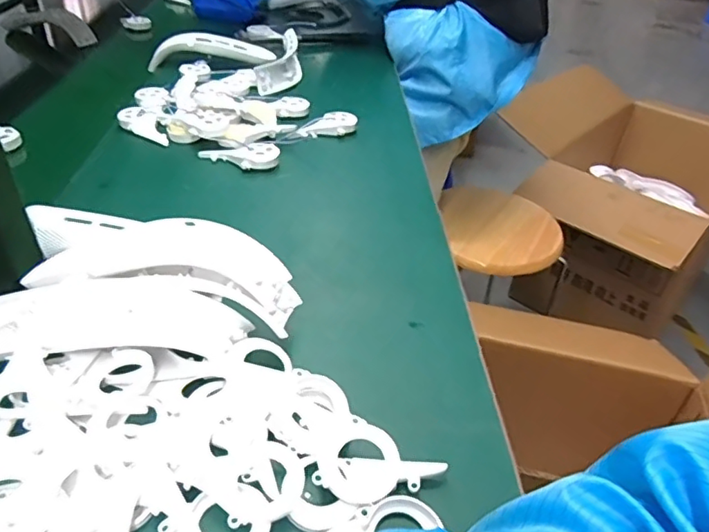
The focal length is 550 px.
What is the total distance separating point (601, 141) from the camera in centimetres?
191.9

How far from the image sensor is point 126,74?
42.85 inches

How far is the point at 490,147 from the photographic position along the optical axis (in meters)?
2.670

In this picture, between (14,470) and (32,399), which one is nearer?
(14,470)

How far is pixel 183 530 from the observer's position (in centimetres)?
28.5

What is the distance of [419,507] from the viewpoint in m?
0.302

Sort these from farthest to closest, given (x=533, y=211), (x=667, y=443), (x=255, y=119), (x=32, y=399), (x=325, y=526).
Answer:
(x=533, y=211)
(x=255, y=119)
(x=32, y=399)
(x=325, y=526)
(x=667, y=443)

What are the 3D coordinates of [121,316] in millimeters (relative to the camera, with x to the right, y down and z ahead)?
(-159, 35, 374)

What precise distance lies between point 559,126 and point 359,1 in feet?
3.751

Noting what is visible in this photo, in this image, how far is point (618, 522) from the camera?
0.783 ft

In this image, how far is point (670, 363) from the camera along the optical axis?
0.858 m

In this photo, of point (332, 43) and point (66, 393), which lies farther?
point (332, 43)

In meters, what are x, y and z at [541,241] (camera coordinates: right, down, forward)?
(0.389, -0.051, 1.138)

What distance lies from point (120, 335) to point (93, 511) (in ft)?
0.376

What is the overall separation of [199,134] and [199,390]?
39.2cm

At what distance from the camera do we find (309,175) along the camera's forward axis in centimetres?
63.7

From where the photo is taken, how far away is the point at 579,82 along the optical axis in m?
1.839

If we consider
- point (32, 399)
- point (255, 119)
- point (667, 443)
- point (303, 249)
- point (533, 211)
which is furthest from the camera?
point (533, 211)

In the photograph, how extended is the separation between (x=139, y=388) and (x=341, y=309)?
16.5 centimetres

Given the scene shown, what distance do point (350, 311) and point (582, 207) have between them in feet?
3.205

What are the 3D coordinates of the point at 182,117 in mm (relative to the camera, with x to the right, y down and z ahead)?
(-210, -182, 668)

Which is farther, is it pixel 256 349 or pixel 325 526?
pixel 256 349

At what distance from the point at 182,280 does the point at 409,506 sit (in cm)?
20.4
